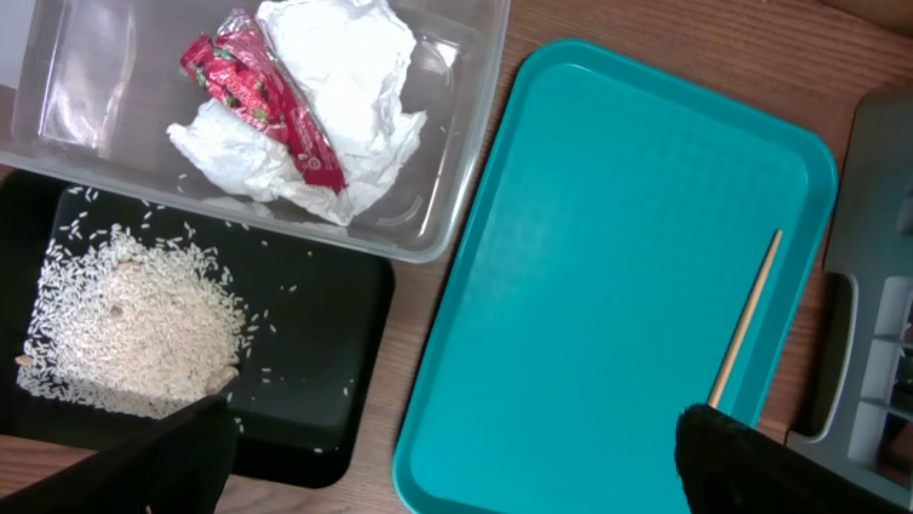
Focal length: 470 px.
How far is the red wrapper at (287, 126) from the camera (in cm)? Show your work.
True size ≈ 12.8 cm
Edges: (215, 40), (340, 190)
Size in the image = √((340 − 215)² + (190 − 40)²) = 195 px
Distance from the camera = focal length × true size / size in the image = 470 × 12.8 / 195 = 30.9 cm
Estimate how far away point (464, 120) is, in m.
0.371
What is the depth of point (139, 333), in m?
0.353
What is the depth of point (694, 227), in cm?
40.7
